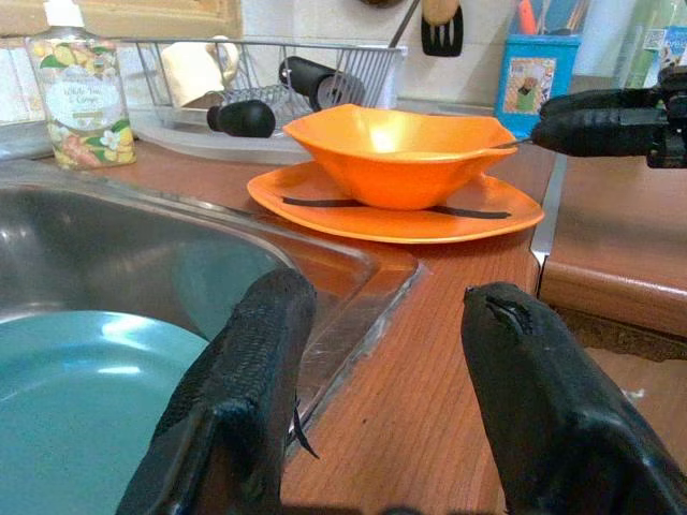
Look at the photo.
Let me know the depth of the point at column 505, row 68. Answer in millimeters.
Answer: 654
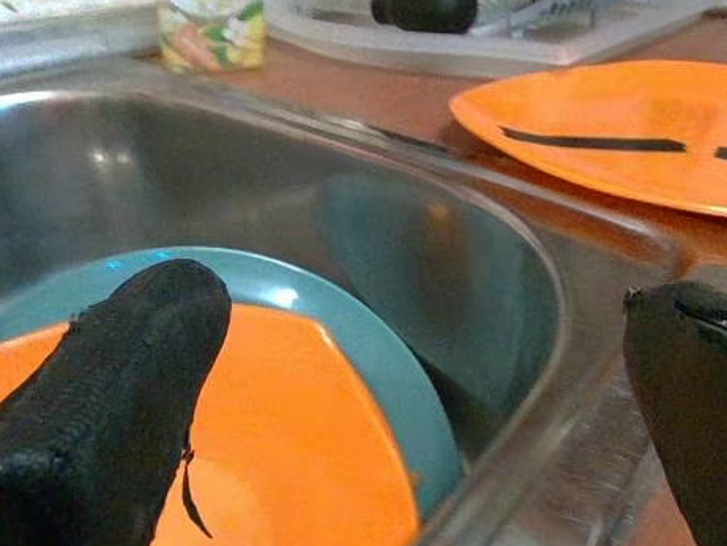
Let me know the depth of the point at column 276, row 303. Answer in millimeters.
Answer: 352
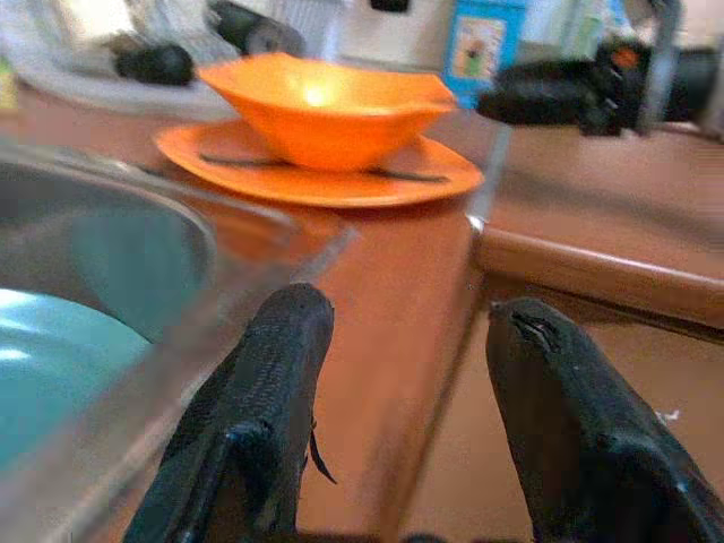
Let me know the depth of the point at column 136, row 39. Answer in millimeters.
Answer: 516
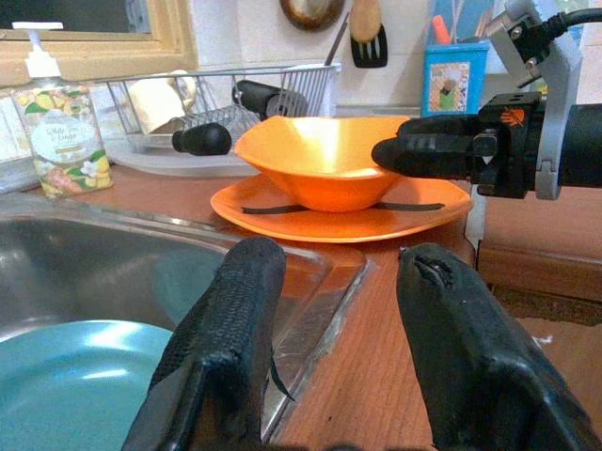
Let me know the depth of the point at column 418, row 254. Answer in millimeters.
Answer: 94
